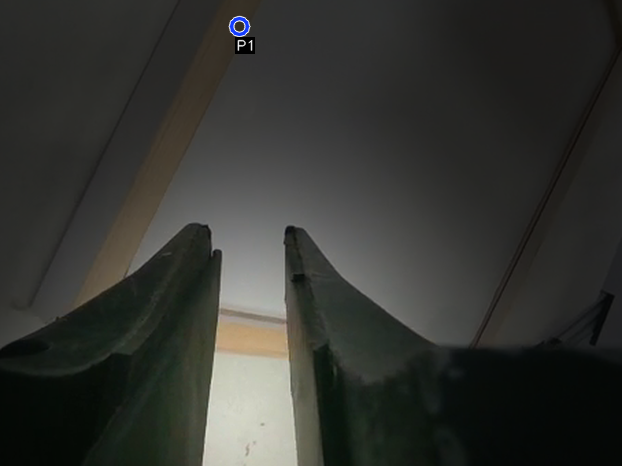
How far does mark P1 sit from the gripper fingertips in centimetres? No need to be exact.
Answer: about 9 centimeters
